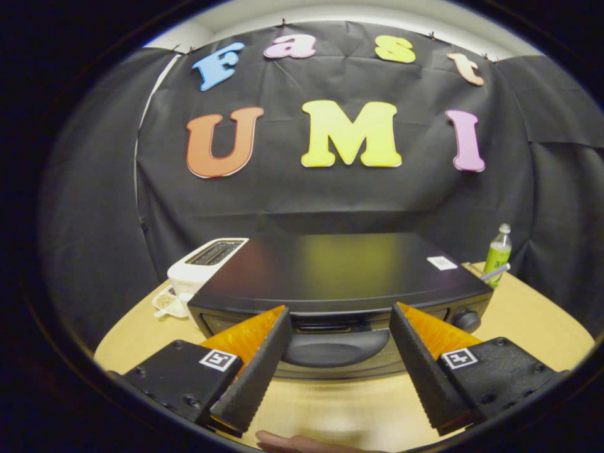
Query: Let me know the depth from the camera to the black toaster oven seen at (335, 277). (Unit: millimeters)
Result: I'd estimate 199 mm.
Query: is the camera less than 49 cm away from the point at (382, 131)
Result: No.
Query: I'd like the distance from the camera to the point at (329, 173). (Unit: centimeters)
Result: It's roughly 65.3 cm from the lens.
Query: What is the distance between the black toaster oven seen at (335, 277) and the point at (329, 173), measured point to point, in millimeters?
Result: Close to 526 mm.
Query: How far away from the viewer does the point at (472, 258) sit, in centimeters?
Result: It's 62.1 cm away.
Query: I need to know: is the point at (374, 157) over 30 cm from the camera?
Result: Yes.
